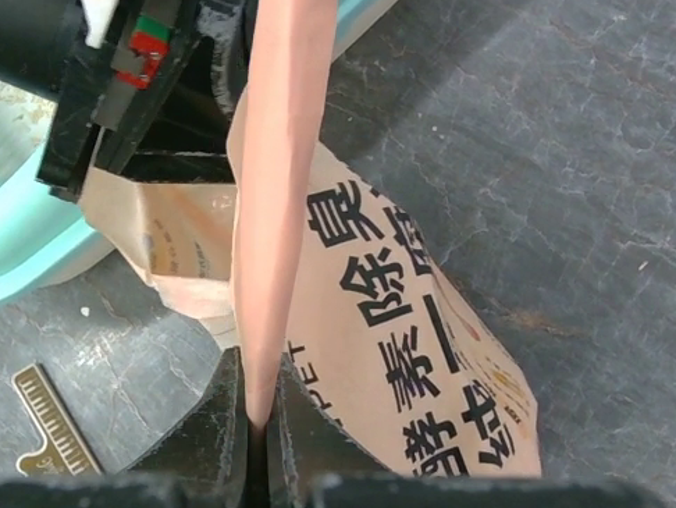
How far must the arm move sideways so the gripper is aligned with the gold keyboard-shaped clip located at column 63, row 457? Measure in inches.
5.3 to the left

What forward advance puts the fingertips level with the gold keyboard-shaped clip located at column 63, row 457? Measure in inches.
3.6

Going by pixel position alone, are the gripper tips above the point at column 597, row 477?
yes

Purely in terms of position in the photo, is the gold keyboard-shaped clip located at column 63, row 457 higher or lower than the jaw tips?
lower

